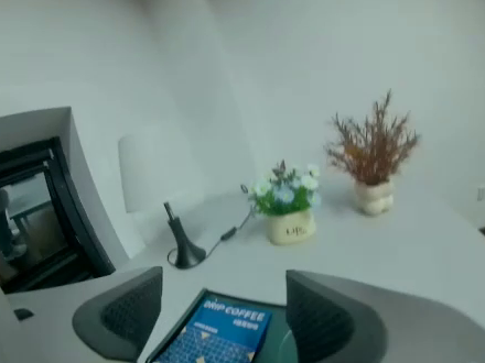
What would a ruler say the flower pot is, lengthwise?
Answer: approximately 0.113 m
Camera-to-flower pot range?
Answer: approximately 0.367 m
